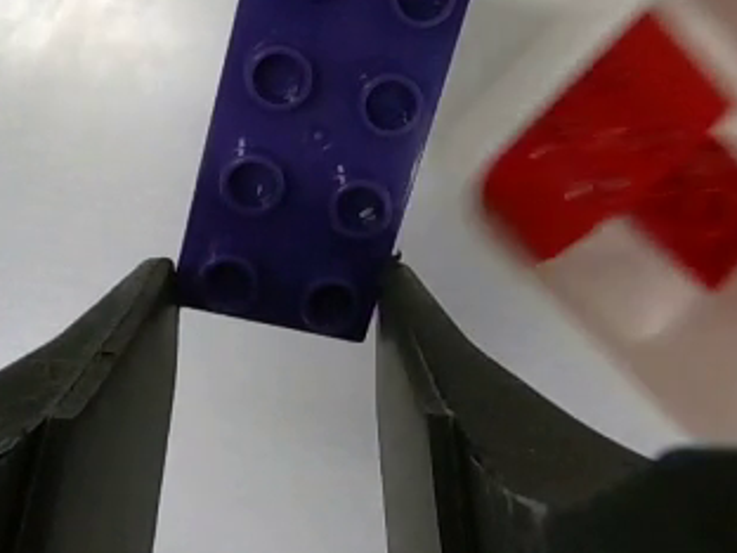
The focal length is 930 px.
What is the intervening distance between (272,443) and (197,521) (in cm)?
3.2

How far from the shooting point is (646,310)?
0.269 meters

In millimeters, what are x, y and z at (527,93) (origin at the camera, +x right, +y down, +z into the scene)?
(34, -39, 197)

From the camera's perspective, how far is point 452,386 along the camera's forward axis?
0.095 m

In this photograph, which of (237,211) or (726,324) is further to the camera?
(726,324)

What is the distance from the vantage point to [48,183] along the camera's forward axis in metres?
0.243

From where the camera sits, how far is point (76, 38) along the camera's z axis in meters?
0.234

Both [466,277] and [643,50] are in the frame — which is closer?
[643,50]

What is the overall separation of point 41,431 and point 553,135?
0.511ft

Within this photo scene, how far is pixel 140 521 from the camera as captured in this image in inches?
4.63

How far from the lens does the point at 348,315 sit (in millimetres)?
138

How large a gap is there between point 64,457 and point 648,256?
213 mm

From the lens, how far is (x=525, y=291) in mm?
266

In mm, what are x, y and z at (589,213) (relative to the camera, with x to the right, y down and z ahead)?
(51, -15, 219)

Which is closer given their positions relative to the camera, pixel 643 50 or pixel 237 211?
pixel 237 211

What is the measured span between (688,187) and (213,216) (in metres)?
0.149

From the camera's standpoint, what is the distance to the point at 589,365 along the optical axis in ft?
0.900

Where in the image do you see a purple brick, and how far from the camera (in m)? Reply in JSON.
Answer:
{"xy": [331, 114], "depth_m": 0.127}
